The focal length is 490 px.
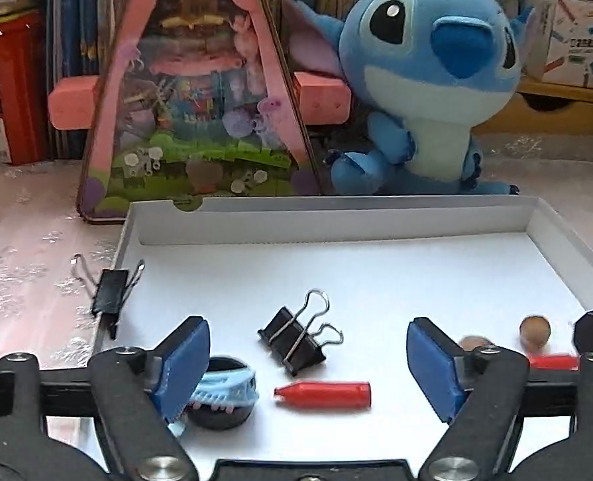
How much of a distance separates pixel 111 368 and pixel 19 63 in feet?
1.200

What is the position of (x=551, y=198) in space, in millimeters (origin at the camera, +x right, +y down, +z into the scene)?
(235, -37, 414)

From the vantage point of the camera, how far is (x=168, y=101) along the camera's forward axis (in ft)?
1.062

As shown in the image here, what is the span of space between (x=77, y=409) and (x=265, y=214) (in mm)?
242

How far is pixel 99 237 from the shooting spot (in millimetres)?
329

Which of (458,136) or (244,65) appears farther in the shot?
(458,136)

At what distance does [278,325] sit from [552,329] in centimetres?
17.1

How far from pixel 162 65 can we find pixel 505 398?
300 millimetres

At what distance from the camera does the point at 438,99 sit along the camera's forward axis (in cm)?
33.1

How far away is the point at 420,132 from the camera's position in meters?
0.352

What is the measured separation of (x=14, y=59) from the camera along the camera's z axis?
0.344 m

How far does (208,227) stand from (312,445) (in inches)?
6.47

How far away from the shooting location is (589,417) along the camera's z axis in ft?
0.223

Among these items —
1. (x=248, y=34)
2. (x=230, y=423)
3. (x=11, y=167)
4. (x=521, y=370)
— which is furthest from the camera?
(x=11, y=167)

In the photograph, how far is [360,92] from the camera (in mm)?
358

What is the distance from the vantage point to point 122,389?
8.4cm

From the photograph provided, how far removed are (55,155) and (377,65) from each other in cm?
29.4

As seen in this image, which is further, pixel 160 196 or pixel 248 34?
pixel 160 196

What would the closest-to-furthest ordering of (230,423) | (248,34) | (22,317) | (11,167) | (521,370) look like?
(521,370) → (230,423) → (22,317) → (248,34) → (11,167)

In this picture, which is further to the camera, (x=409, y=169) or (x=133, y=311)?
(x=409, y=169)

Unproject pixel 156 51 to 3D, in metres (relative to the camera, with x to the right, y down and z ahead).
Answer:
(-0.094, -0.124, 0.304)

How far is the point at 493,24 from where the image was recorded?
309mm

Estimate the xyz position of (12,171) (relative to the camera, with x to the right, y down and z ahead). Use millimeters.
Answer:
(-247, -56, 376)
